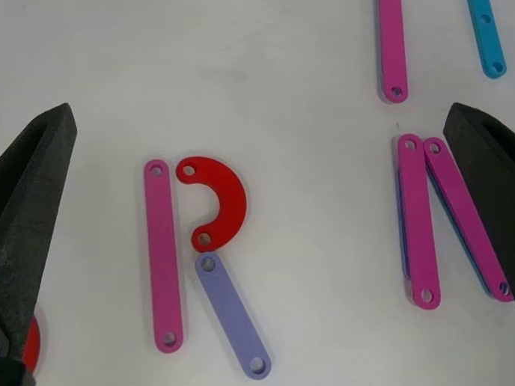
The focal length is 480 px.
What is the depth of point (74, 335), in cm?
30.5
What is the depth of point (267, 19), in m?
0.42
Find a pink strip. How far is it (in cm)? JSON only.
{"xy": [162, 257], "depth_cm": 32.4}
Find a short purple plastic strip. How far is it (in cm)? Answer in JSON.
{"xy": [212, 274], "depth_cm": 32.4}
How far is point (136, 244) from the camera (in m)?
0.33
